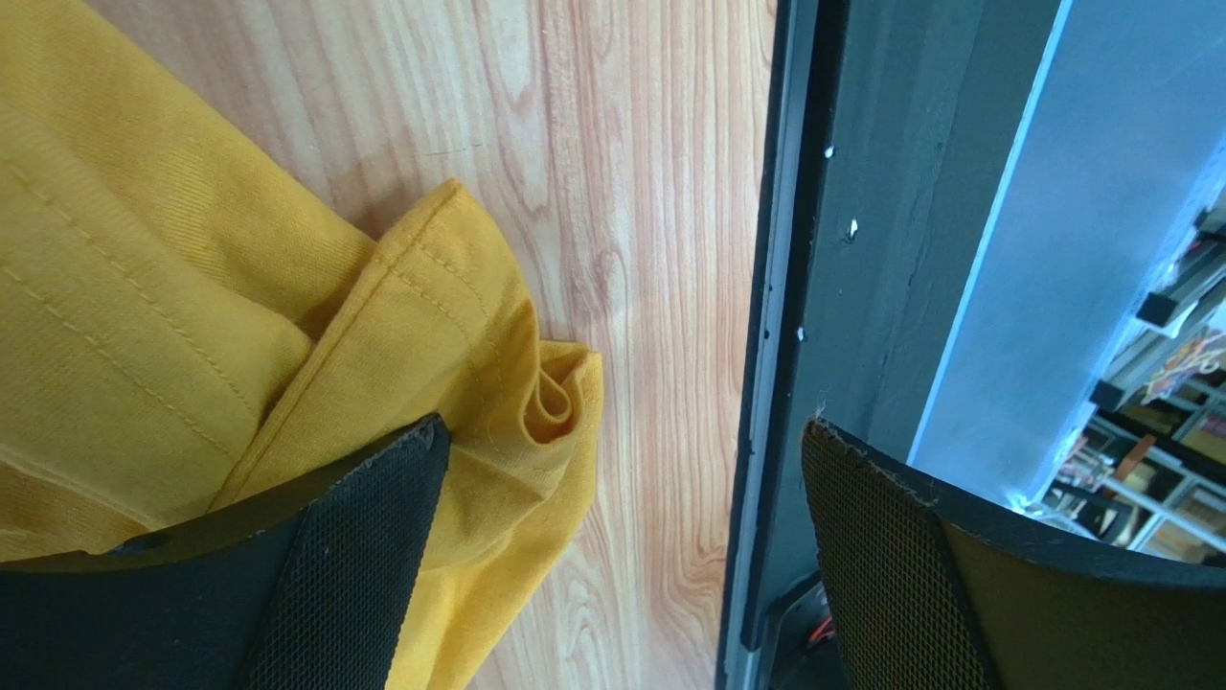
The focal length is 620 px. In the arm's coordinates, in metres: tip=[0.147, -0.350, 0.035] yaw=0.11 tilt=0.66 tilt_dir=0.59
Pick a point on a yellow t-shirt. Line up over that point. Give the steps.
Yellow t-shirt: at (188, 287)
Going straight down, the gripper lands at: (585, 398)
Gap right in the image ≈ -0.071 m
Gap up in the image ≈ 0.054 m
Image right, in the arm's axes = (cos(yaw), sin(yaw)) = (cos(0.11), sin(0.11)) = (0.994, 0.110)
Image up, in the arm's axes = (-sin(yaw), cos(yaw)) = (-0.110, 0.994)
Move = gap right * image right + gap up * image up = -0.071 * (0.994, 0.110) + 0.054 * (-0.110, 0.994) = (-0.077, 0.046) m
Goal = tip + move = (0.147, -0.350) + (-0.077, 0.046) = (0.070, -0.304) m
Length of the move = sqrt((-0.077)^2 + 0.046^2) = 0.090 m
Lined up before the move (within 0.02 m)? 0.090 >= 0.02, so no
